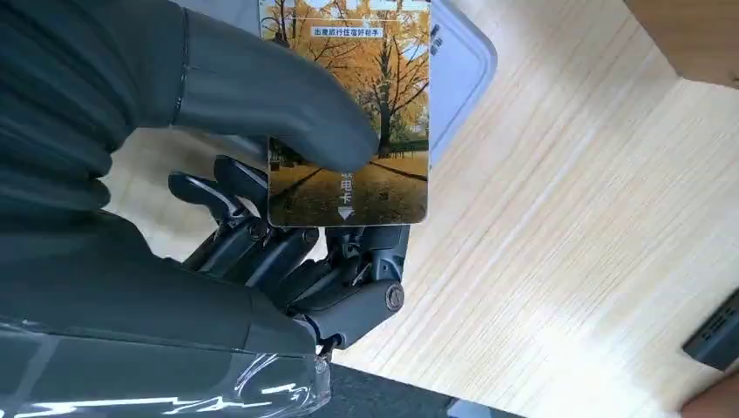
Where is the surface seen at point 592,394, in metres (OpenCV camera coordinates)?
(0.177, 0.145, 0.298)

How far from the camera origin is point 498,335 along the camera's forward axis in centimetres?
24.8

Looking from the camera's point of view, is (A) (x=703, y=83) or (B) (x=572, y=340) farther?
(B) (x=572, y=340)

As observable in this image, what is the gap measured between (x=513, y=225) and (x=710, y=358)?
0.760 feet

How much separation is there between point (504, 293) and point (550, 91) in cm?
12.1

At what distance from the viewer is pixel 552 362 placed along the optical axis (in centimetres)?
27.1

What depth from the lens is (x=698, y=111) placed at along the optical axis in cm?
21.5

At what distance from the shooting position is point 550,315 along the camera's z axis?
0.828 feet

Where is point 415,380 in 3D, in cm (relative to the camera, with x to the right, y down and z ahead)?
(3.0, 11.1, 24.6)

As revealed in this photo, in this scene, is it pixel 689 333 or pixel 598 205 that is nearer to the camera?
pixel 598 205

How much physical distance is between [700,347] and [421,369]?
23.5 centimetres

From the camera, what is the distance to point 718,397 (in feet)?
1.080

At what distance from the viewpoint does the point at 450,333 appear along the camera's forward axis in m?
0.237

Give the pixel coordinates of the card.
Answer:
[394,185]

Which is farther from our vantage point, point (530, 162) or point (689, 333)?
point (689, 333)

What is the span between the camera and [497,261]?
8.85 inches

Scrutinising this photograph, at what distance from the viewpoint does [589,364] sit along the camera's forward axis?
282mm

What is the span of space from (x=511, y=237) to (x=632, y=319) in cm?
13.7
